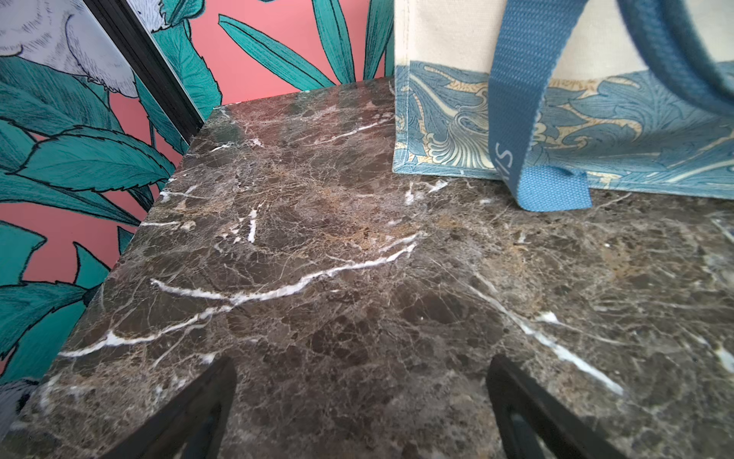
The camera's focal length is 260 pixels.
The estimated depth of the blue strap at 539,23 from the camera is 13.6 cm.
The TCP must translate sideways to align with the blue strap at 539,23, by 9.5 cm to the right.
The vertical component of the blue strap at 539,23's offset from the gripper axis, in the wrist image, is 11.5 cm up.
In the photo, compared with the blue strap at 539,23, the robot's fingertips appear lower.
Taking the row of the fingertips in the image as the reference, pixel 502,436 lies below it.
